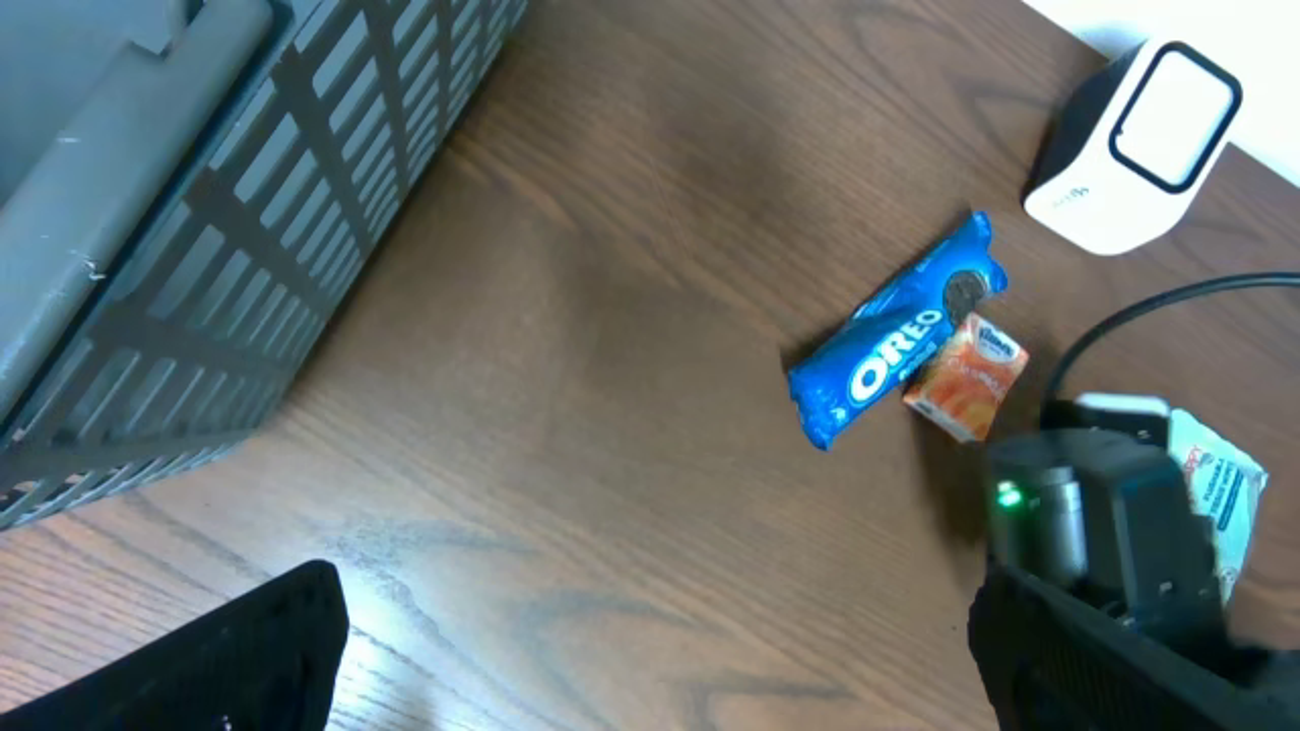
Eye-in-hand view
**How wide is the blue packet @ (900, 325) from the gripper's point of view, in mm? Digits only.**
53

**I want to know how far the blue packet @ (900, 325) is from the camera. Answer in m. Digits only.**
0.412

